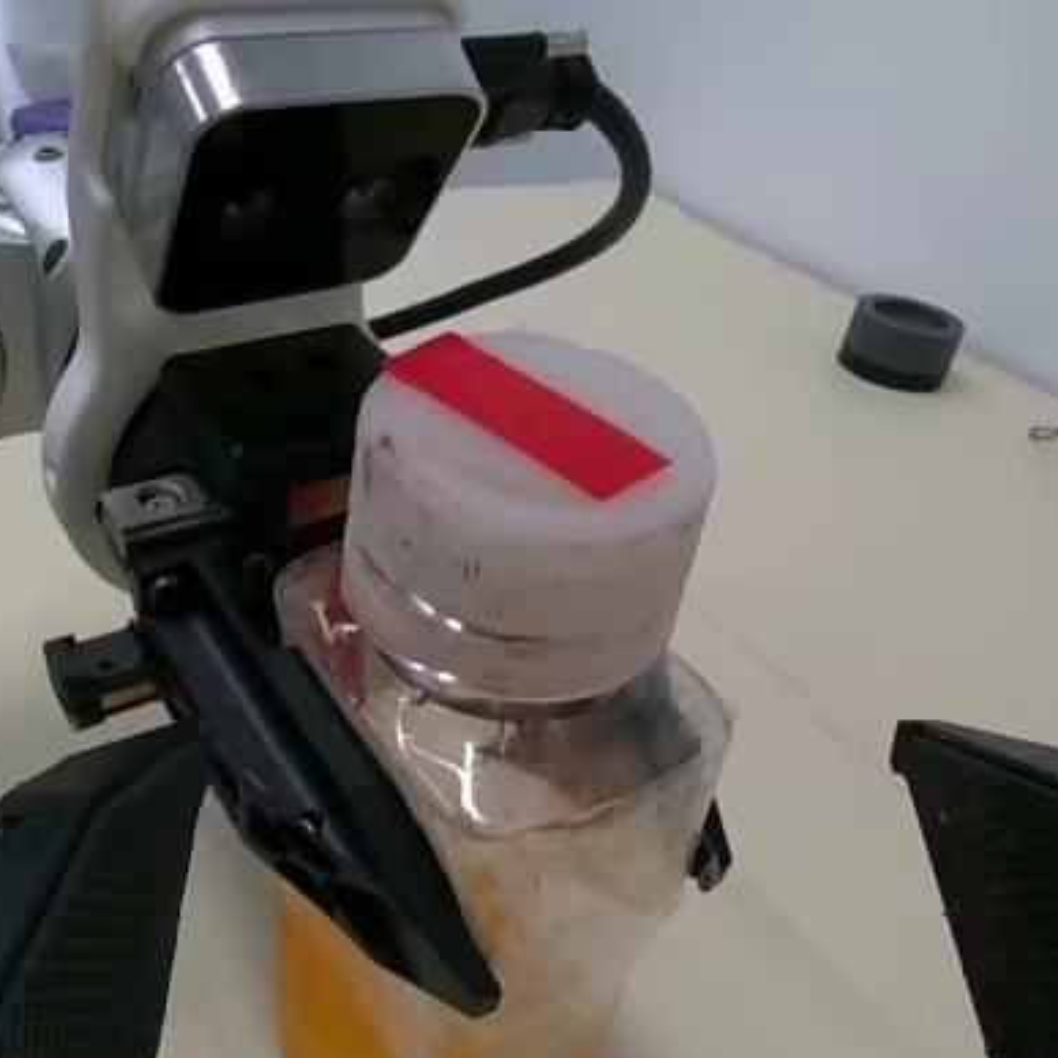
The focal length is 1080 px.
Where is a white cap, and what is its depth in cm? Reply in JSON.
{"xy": [505, 584], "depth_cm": 11.0}
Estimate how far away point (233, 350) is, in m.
0.172
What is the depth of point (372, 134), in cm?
14.0
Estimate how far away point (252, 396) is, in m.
0.166
